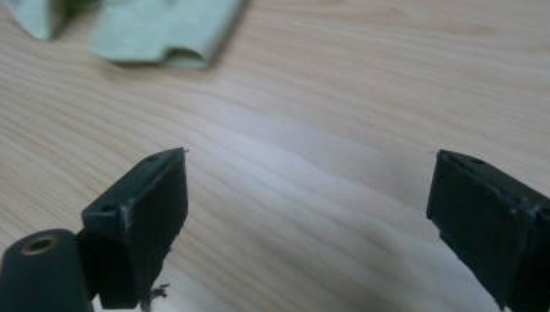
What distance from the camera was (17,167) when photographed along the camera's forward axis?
0.167 metres

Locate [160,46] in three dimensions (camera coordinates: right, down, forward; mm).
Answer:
(-68, -65, 184)

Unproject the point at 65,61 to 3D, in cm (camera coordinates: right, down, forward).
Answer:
(-14.0, -6.3, 20.7)

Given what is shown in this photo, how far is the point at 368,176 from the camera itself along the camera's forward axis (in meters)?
0.137

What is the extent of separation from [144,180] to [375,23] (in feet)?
0.542

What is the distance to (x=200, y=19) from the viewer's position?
0.191 metres

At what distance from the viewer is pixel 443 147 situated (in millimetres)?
139

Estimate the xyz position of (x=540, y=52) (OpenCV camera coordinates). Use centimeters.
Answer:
(13.6, -5.3, 15.7)

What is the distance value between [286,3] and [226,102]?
8.7 centimetres

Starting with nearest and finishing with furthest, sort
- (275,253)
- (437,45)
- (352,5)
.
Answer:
(275,253) → (437,45) → (352,5)

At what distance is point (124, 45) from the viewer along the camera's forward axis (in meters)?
0.197

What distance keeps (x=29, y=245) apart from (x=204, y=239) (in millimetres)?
77

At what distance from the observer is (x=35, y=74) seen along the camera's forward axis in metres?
0.205

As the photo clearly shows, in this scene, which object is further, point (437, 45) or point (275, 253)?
point (437, 45)

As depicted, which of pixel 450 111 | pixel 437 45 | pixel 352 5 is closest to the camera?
pixel 450 111

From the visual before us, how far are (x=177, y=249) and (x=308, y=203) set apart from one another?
0.193ft

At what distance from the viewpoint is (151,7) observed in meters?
0.204

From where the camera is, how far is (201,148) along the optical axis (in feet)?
0.513

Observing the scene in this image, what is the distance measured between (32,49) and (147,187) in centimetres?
22.0

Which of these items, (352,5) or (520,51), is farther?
(352,5)

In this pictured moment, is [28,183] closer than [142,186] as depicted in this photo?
No

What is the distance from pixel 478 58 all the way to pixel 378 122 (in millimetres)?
68

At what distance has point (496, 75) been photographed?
15.4 cm
